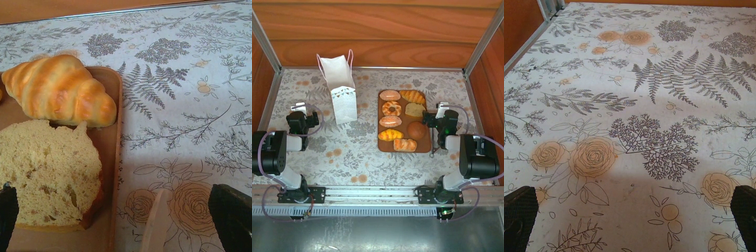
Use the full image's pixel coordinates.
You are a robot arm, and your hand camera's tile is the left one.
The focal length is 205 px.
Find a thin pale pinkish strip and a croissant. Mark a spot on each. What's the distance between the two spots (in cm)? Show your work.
Thin pale pinkish strip: at (154, 223), depth: about 14.9 cm
Croissant: at (59, 89), depth: about 18.6 cm
Offset in the image plane: about 13.1 cm
Depth offset = 18.6 - 14.9 = 3.7 cm
Distance = sqrt(offset in the image plane^2 + depth offset^2) = sqrt(13.1^2 + 3.7^2) = 13.6 cm
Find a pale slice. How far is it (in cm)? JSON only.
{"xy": [36, 168], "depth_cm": 16.1}
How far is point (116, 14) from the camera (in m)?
0.353
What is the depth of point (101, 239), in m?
0.144
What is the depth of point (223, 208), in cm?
8.5
